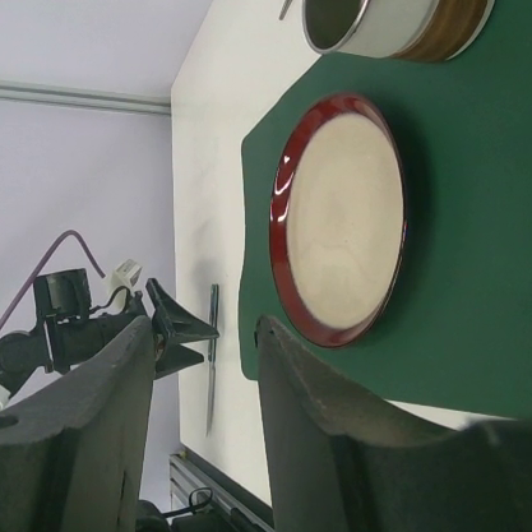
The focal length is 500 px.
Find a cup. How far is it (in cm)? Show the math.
Location: (406, 5)
Opposite edges: (304, 7), (491, 7)
Size in pixels = 491 - 304 = 187 px
Physical size ~ 10.3 cm
Distance = focal length * physical size / size in pixels = 500 * 10.3 / 187 = 27.5 cm
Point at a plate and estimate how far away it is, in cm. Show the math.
Location: (338, 225)
Opposite edges: (337, 95), (337, 346)
Size in pixels = 346 - 95 = 251 px
Physical size ~ 19.2 cm
Distance = focal length * physical size / size in pixels = 500 * 19.2 / 251 = 38.2 cm
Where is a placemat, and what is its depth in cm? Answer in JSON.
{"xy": [496, 324], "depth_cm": 26.7}
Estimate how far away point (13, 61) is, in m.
0.914
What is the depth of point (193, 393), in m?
0.834
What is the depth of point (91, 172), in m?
1.022
